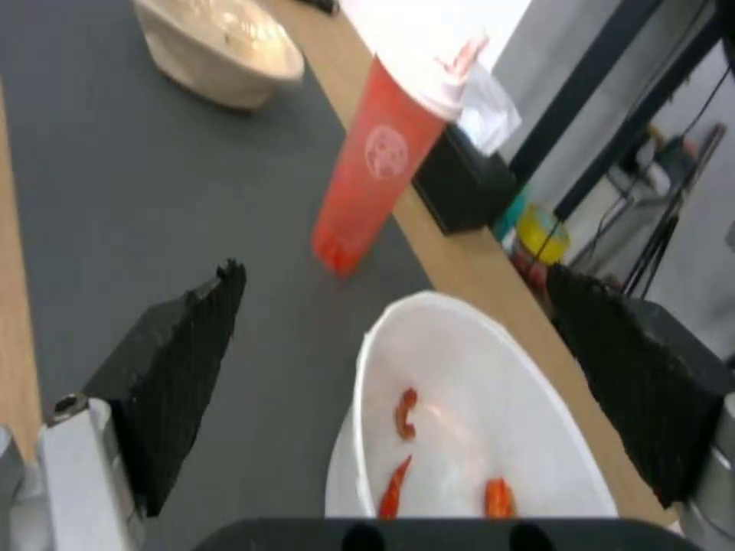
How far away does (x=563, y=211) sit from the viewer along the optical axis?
1185mm

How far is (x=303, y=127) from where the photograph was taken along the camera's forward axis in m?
0.548

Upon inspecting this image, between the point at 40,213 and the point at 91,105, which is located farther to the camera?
the point at 91,105

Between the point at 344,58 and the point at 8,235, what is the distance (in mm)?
612

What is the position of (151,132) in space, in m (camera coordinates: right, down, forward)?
(-0.234, -0.116, 0.399)

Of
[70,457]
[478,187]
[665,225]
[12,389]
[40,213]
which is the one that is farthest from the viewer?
[665,225]

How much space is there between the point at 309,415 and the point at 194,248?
162 millimetres

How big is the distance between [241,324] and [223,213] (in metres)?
0.107

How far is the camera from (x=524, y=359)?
13.29 inches

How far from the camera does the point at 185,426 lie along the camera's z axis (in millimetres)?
92

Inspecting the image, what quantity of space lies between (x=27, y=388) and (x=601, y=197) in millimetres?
1665

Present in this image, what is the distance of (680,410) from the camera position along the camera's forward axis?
8.0cm

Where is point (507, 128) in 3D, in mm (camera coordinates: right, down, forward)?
(212, -166, 560)

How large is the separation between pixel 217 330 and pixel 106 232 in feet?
0.913

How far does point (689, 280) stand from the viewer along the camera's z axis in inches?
79.10

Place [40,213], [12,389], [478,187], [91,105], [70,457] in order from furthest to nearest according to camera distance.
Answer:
[478,187], [91,105], [40,213], [12,389], [70,457]

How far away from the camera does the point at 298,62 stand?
0.493 meters

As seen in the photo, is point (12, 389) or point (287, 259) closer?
point (12, 389)

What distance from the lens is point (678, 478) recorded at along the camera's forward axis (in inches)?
3.18

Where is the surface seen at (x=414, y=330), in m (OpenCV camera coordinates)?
(0.041, 0.037, 0.326)

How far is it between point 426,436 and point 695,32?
3.518ft

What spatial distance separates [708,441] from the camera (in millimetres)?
76

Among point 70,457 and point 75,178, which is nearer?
point 70,457
